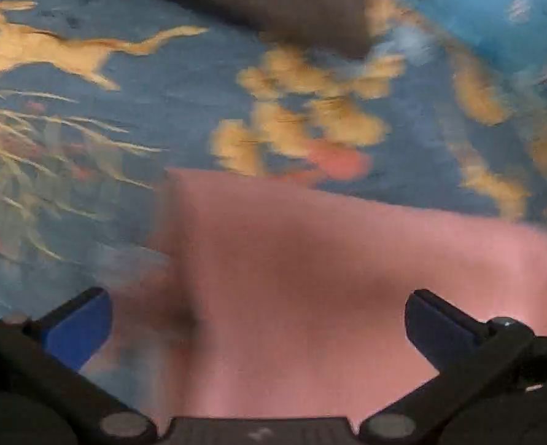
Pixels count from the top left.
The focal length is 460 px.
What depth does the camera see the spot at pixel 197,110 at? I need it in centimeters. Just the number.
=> 30.5
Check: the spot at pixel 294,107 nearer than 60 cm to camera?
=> yes
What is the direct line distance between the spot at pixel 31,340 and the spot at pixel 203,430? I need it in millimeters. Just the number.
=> 44
